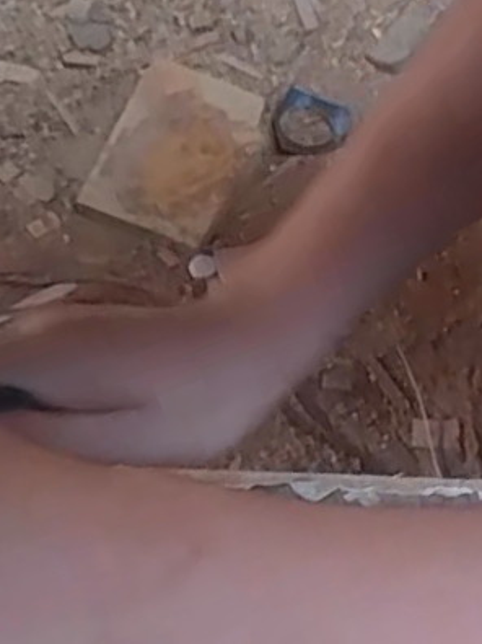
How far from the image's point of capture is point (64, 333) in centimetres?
32.5

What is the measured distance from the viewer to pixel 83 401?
32.1 cm

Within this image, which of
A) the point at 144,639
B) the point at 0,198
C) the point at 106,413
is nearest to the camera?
the point at 144,639

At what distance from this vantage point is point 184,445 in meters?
0.335

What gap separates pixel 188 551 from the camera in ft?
0.582

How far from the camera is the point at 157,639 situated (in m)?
0.174

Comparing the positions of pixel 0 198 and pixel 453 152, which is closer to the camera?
pixel 453 152

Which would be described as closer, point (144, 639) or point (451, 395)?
point (144, 639)

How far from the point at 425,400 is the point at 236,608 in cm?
91.3

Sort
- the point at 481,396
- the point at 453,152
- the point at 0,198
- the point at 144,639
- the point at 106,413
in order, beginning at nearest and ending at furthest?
the point at 144,639 < the point at 106,413 < the point at 453,152 < the point at 481,396 < the point at 0,198

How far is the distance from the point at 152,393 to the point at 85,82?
37.17 inches

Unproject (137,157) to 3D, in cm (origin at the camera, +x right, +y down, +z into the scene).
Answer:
(-11.9, -19.3, 111.1)

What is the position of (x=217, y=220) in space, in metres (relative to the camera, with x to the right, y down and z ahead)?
(-0.026, -0.119, 1.102)

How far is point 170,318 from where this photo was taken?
346 mm

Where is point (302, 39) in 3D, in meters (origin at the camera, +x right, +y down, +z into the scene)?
(0.081, -0.368, 1.212)

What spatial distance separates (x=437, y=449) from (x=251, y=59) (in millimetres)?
553

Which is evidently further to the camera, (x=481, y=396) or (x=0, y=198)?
(x=0, y=198)

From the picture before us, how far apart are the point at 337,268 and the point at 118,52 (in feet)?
3.071

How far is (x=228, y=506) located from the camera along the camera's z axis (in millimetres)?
187

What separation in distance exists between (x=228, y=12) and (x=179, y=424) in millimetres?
1004

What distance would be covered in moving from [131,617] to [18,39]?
3.841 feet

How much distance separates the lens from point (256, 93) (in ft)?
3.837

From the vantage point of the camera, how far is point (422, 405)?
3.442 ft
